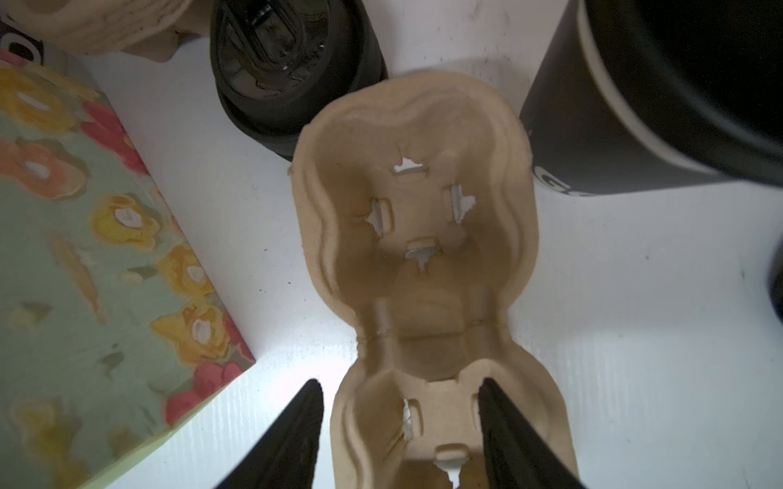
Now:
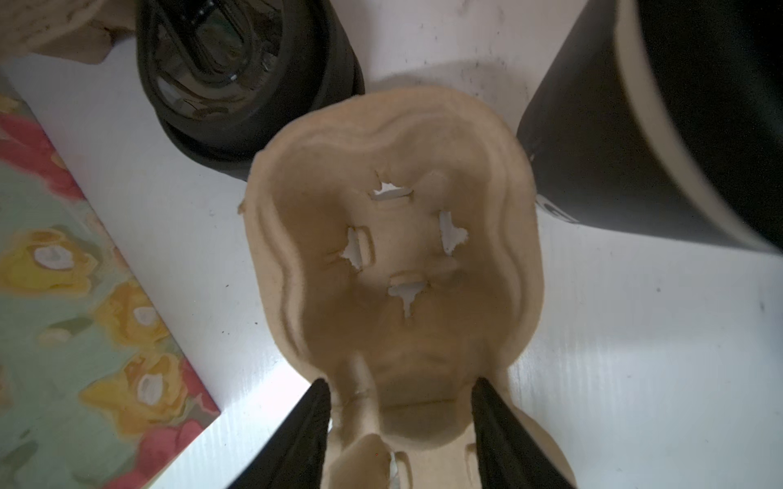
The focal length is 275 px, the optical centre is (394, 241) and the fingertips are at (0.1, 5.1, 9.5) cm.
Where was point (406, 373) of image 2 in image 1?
[421, 314]
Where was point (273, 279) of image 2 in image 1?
[313, 228]
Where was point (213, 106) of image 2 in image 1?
[268, 89]
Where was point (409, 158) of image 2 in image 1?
[427, 135]
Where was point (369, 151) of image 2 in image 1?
[395, 126]
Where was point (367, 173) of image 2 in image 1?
[391, 148]
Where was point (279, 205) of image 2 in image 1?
[320, 170]
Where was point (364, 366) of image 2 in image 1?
[386, 310]
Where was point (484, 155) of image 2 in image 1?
[489, 128]
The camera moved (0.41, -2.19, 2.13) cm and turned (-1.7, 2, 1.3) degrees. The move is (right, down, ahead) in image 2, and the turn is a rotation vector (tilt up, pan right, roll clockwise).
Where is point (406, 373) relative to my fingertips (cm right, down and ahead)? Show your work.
In image 1: (421, 314)
Lens distortion: small
Corrected for the turn = (421, 314) rotated by (1.7, -2, -1.3) degrees = (413, 305)
Disparity in y = 305 - 373 = -68 px
Pixels from centre = 305 - 241 = 64 px
Depth = (focal length * move down - pixels from centre * move ahead) / disparity = (275 * (-2.19) - 64 * 2.13) / (-68) = (-602.25 - 136.32) / (-68) = -738.57 / (-68) = 10.9 cm
Right of the camera ~ 0.5 cm
Down from the camera ~ 4.9 cm
From the fingertips = (right, down, depth) - fingertips = (0.5, 4.9, 10.9) - (0.1, 5.1, 9.5) = (0.4, -0.2, 1.4) cm
Between the fingers? maybe
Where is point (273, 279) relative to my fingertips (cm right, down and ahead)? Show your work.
In image 1: (313, 228)
Lens distortion: small
Corrected for the turn = (313, 228) rotated by (1.7, -2, -1.3) degrees = (302, 222)
Disparity in y = 222 - 279 = -57 px
Pixels from centre = 222 - 241 = -19 px
Depth = (focal length * move down - pixels from centre * move ahead) / disparity = (275 * (-2.19) - (-19) * 2.13) / (-57) = (-602.25 - (-40.47)) / (-57) = -561.78 / (-57) = 9.9 cm
Right of the camera = (x - centre x) * depth / focal length = (273 - 394) * 9.9 / 275 = -4.4 cm
Down from the camera = (y - centre y) * depth / focal length = (279 - 241) * 9.9 / 275 = 1.4 cm
From the fingertips = (right, down, depth) - fingertips = (-4.4, 1.4, 9.9) - (0.1, 5.1, 9.5) = (-4.5, -3.7, 0.4) cm
Between the fingers? no
